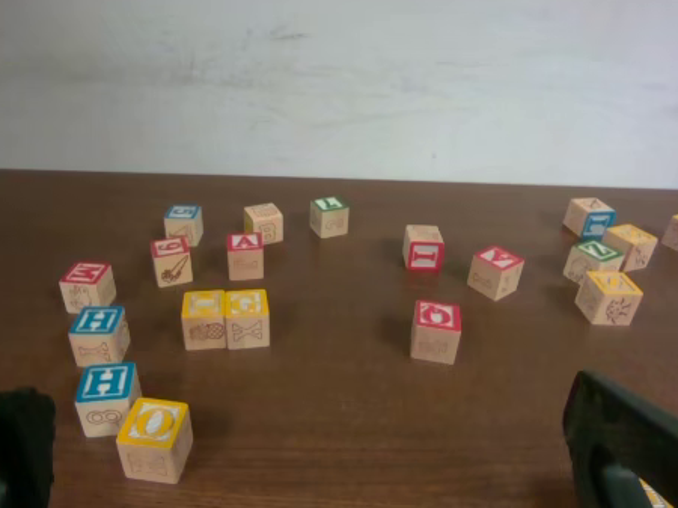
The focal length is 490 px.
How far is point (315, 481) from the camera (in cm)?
26.4
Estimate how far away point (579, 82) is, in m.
0.57
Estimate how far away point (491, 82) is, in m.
0.58
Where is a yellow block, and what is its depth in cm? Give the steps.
Pixel: (154, 418)
Endpoints: (125, 420), (181, 426)
Apparent size = sqrt((181 - 125)^2 + (426 - 420)^2) = 56 px
Physical size: about 3.1 cm
Distance from the camera = focal length * physical size / apparent size = 490 * 3.1 / 56 = 27.1 cm
